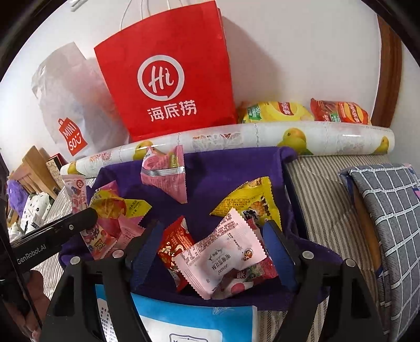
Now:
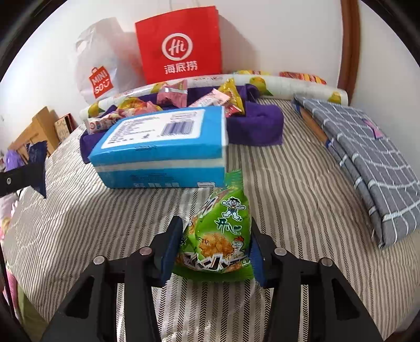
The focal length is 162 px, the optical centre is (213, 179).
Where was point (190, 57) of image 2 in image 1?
[183, 94]
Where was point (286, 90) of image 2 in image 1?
[332, 146]
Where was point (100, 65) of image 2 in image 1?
[64, 116]
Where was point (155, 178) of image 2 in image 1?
out of view
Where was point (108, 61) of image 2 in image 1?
[71, 111]
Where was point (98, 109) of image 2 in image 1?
[77, 172]
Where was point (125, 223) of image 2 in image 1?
out of view
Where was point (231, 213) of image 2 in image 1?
out of view
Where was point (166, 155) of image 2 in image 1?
out of view
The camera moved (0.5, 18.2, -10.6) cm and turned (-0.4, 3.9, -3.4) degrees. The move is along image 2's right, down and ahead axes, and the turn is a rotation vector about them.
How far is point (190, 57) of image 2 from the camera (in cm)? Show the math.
In image 1: (183, 94)
Lens distortion: too large to triangulate
Estimated depth ~ 34.3 cm
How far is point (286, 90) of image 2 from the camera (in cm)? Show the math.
In image 1: (332, 146)
Lens distortion: too large to triangulate
Estimated depth ~ 34.2 cm
